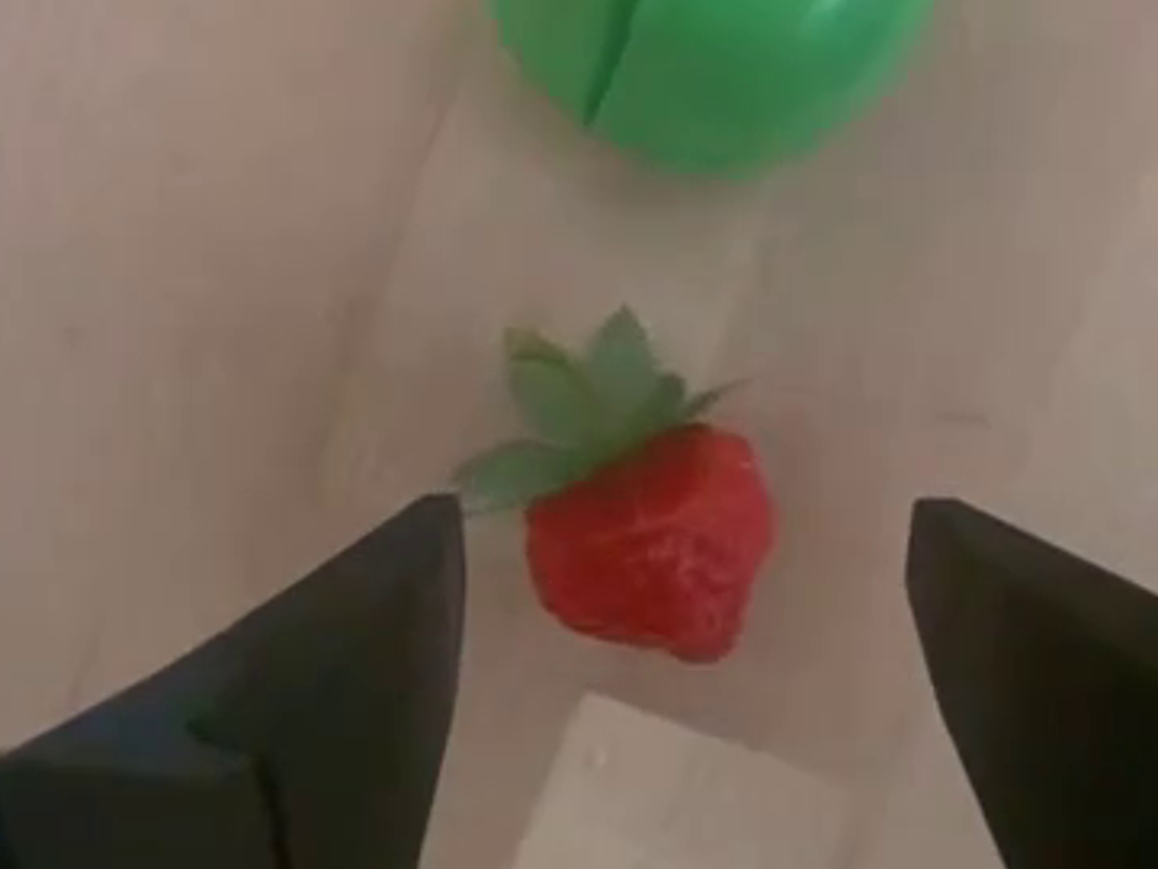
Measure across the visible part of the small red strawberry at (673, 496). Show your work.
Actual size: about 3.7 cm
Edges: (518, 442), (772, 532)
Size in pixels = sqrt((772 - 518)^2 + (532 - 442)^2) = 269 px
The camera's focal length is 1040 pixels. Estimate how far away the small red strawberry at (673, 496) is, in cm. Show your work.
Depth = focal length * actual size / size in pixels = 1040 * 3.7 / 269 = 14.3 cm
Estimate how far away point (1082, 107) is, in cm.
14.7
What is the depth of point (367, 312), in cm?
14.5
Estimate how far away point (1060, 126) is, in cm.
14.7
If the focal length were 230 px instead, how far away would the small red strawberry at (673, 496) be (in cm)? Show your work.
Depth = focal length * actual size / size in pixels = 230 * 3.7 / 269 = 3.2 cm
